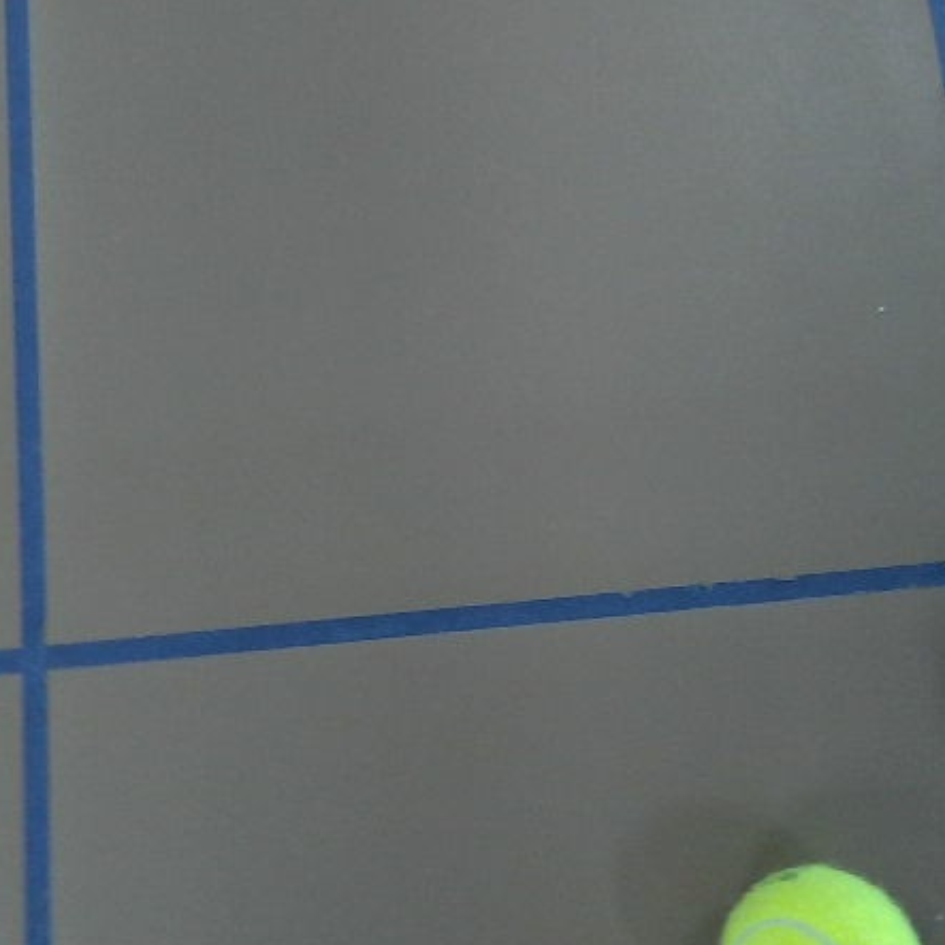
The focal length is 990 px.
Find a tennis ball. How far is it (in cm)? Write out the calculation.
Pixel: (811, 909)
Edges: (734, 908), (899, 908)
Apparent size = 899 − 734 = 165 px
Real size ≈ 5.9 cm
Depth = focal length × real size / apparent size = 990 × 5.9 / 165 = 35.4 cm
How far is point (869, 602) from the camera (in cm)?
40.5
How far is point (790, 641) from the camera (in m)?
0.40
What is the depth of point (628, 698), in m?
0.40
